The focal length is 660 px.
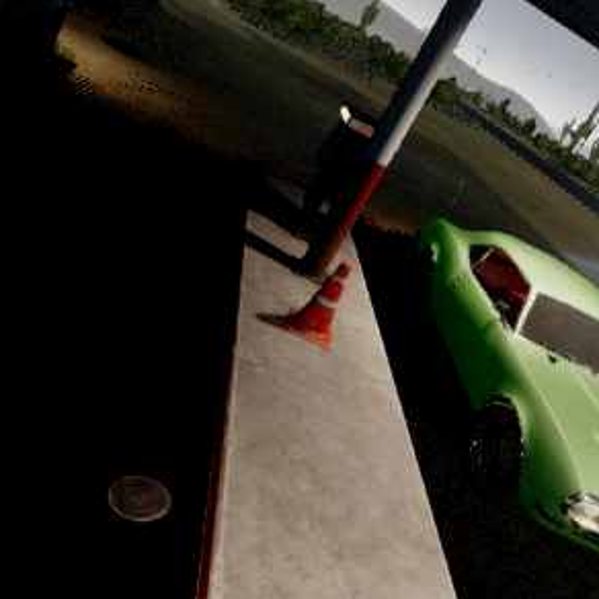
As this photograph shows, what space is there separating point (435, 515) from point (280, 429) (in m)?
1.35

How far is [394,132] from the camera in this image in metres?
6.02

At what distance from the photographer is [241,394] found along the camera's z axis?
4519 millimetres

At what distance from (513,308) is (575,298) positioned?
0.76 m

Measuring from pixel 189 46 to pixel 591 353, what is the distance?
43.1ft

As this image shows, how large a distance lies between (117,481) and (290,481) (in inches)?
38.2

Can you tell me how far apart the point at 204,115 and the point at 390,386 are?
6.87 m

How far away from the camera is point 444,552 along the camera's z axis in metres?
4.44

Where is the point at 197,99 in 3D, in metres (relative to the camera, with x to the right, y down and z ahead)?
(-1.75, -3.58, 11.70)

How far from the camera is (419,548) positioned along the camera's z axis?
13.3 feet

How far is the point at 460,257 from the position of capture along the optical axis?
7.10m

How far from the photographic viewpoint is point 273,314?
5.69 metres

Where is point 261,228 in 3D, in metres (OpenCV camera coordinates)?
(-0.38, -0.80, 7.25)

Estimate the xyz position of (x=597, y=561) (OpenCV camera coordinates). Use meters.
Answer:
(2.43, 2.10, 5.22)

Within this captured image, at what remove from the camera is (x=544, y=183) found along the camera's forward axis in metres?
33.6

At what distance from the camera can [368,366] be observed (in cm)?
572

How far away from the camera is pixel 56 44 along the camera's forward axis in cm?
932
